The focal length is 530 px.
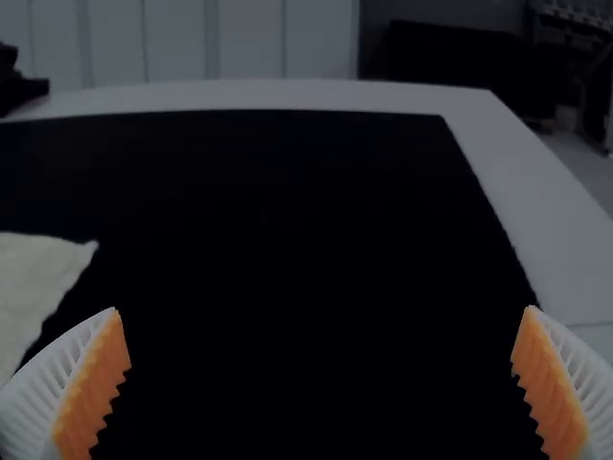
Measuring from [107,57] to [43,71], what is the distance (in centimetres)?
60.7

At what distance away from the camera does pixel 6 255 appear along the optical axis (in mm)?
466

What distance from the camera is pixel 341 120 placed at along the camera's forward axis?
2.653 feet

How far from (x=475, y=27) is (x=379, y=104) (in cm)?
324.5

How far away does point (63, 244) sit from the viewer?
0.49 metres

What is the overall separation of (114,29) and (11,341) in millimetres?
3482

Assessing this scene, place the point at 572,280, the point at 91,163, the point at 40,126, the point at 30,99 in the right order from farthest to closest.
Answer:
the point at 30,99 → the point at 40,126 → the point at 91,163 → the point at 572,280

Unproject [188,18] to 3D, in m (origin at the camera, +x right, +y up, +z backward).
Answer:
(-0.849, 1.497, -3.210)

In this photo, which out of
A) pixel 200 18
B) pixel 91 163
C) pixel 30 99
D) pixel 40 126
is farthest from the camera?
pixel 200 18

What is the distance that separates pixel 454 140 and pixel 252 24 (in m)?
2.85

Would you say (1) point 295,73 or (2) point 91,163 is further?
(1) point 295,73

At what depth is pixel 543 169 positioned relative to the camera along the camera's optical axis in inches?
28.44

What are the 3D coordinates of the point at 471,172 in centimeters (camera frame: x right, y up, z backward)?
(20.5, 8.8, -65.8)

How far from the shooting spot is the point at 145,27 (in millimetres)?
3235

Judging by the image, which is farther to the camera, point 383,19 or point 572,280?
point 383,19

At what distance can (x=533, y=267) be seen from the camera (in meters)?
0.50

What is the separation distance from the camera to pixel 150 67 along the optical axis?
3410 millimetres

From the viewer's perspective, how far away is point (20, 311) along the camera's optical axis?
39.5 centimetres

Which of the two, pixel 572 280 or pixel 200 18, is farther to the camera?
pixel 200 18

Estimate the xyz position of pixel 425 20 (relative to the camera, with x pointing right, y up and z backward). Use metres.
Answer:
(0.853, 1.666, -3.632)

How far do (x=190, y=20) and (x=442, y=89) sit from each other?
2689mm

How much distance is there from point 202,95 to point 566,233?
72.1 centimetres

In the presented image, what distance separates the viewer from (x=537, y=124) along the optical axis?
3.12 m
